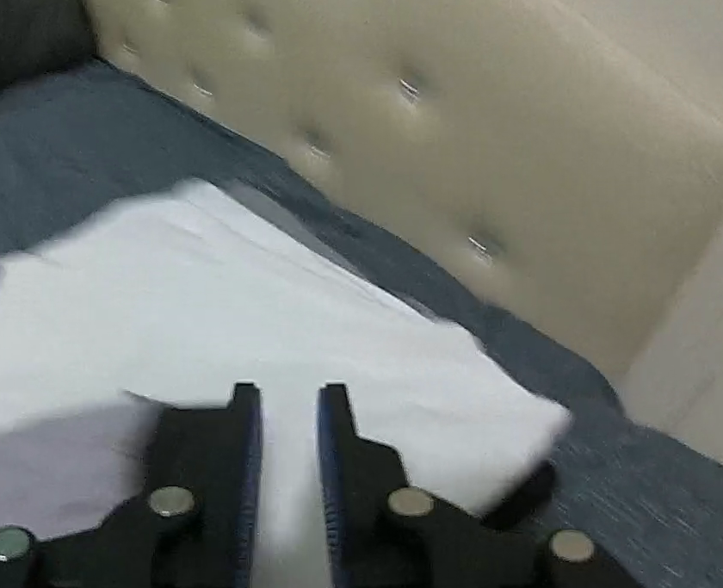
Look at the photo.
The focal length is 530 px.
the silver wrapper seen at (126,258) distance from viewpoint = Not in this picture
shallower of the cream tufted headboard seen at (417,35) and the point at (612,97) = The point at (612,97)
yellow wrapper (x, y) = Not in view
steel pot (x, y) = Steel pot not found
